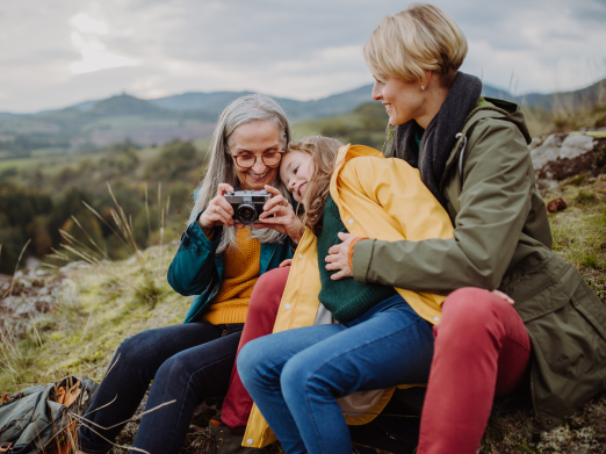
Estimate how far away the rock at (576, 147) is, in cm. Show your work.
Edge pixels: (561, 146), (593, 145)
Real size ≈ 30.1 cm
Size in the image = √((593 − 561)² + (146 − 145)²) = 32 px
Focal length ≈ 390 px
Depth = focal length × real size / size in the image = 390 × 30.1 / 32 = 366.8 cm
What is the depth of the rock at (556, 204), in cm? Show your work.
Edge pixels: (546, 208), (566, 202)
Real size ≈ 16.4 cm
Size in the image = √((566 − 546)² + (208 − 202)²) = 21 px
Depth = focal length × real size / size in the image = 390 × 16.4 / 21 = 304.6 cm
